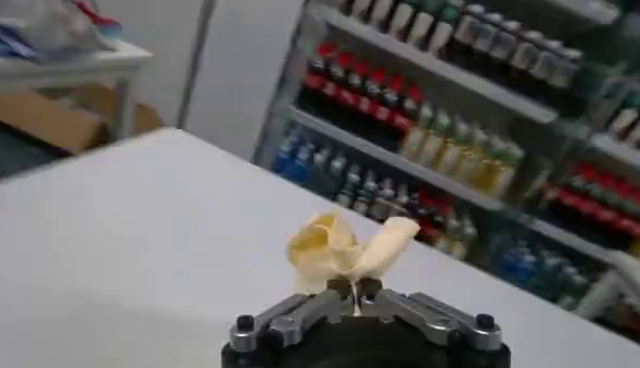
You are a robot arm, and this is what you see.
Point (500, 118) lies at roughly 1.55m from the camera.
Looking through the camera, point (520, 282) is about 1.40m away.
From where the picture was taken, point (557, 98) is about 1.24m away.
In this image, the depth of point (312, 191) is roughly 1.44m.
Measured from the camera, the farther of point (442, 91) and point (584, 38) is point (442, 91).
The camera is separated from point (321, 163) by 1.38m.
